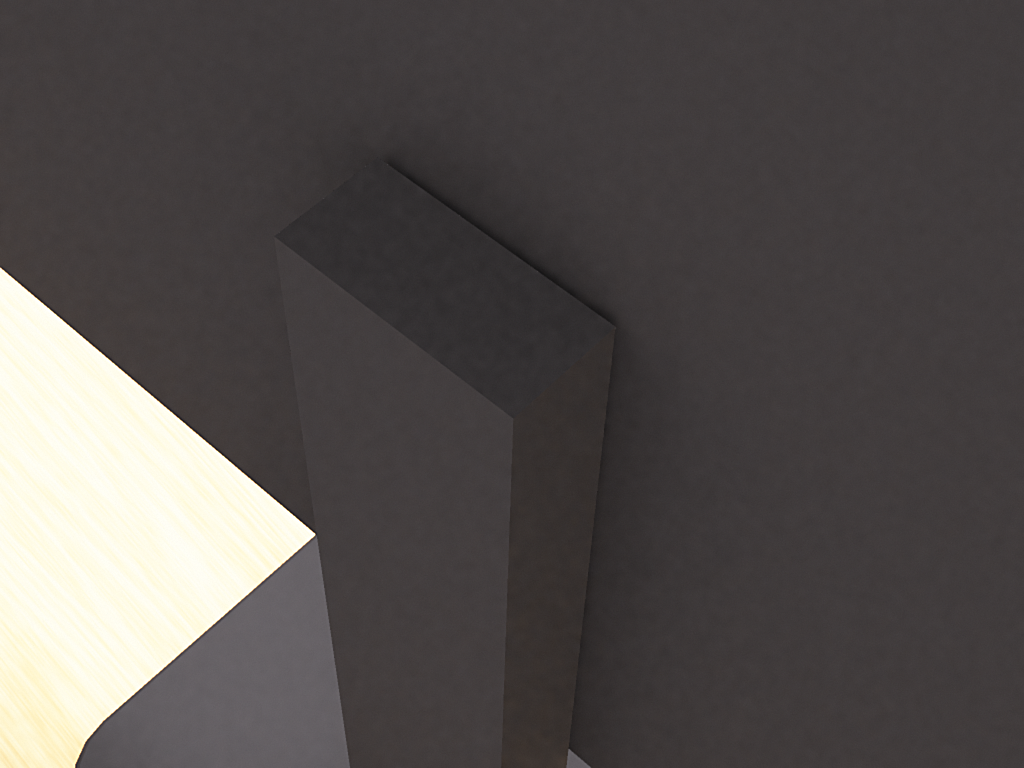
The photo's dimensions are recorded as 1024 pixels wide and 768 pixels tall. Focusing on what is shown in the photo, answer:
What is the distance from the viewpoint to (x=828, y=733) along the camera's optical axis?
32.5cm

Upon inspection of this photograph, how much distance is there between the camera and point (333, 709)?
537mm

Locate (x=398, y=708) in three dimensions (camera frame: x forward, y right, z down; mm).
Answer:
(413, -27, 77)

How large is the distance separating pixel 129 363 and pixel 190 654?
11.1 centimetres

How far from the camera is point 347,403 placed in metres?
0.318

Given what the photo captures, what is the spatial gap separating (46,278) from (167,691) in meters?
0.137

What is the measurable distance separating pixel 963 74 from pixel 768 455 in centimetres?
9.4

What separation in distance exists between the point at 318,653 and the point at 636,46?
345 mm

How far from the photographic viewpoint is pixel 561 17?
0.246 meters

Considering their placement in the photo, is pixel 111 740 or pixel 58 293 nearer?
pixel 58 293

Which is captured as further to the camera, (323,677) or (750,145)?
(323,677)

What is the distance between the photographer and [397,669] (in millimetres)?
395

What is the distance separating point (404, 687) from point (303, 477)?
0.068 metres

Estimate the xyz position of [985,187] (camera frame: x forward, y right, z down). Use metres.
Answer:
(0.208, 0.057, -0.024)

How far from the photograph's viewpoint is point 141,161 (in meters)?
0.387

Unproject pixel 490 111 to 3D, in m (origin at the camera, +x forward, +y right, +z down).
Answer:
(0.274, -0.003, -0.043)

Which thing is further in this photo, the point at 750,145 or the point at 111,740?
the point at 111,740

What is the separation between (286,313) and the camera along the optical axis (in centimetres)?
31.2

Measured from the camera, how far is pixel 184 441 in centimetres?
60.5

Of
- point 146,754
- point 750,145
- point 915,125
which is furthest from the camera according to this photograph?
point 146,754

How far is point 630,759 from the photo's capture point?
1.324ft

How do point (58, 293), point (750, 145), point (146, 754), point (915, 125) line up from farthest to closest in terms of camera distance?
point (146, 754) → point (58, 293) → point (750, 145) → point (915, 125)

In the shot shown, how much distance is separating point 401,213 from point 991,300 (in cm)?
11.4
